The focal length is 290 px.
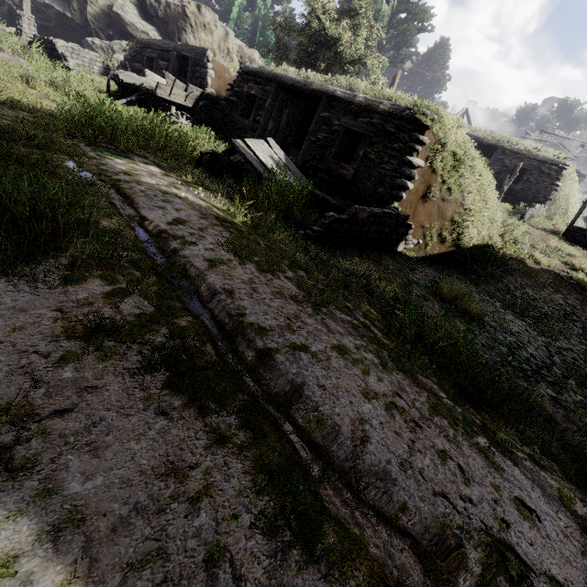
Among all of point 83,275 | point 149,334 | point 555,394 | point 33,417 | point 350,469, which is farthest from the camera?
point 555,394

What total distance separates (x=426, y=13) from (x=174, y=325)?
4040cm

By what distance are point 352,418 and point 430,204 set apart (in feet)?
23.7

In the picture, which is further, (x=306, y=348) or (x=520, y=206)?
(x=520, y=206)

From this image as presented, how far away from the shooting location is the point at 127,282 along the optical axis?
2.26m

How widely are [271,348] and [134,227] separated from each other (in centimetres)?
215

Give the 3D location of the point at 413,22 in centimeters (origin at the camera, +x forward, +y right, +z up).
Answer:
(2911, 1187, 2688)

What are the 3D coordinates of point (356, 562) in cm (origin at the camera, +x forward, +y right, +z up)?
(140, 30, -129)

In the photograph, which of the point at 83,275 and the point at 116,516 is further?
the point at 83,275

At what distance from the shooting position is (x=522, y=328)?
5.99 metres

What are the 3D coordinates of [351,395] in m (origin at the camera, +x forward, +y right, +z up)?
(2.34, 0.46, -0.82)

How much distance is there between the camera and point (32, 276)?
2.00 meters

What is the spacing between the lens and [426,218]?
7785mm

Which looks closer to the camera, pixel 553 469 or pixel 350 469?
pixel 350 469

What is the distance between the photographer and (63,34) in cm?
1775

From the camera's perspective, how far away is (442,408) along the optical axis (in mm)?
2576

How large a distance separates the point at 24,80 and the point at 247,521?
10.3 m

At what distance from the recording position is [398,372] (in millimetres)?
2781

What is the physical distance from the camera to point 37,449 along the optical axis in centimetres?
128

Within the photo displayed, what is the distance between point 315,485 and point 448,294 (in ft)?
15.9

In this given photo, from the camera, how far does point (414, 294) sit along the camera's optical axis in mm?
5000

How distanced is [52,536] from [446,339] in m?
3.71

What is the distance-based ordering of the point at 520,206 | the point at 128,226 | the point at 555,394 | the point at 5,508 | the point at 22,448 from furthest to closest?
the point at 520,206 → the point at 555,394 → the point at 128,226 → the point at 22,448 → the point at 5,508
